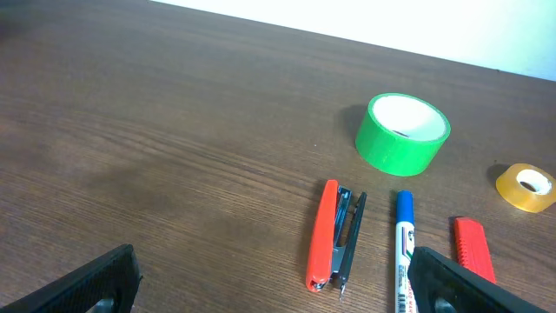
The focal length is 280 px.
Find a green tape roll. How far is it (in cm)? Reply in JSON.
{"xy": [406, 144], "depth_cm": 28.2}
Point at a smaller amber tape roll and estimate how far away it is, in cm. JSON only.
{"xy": [526, 185], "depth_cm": 31.5}
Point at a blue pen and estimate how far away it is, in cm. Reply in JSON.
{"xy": [402, 255], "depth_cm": 23.1}
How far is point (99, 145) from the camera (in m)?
0.305
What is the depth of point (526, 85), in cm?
49.6
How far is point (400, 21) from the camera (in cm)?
52.6
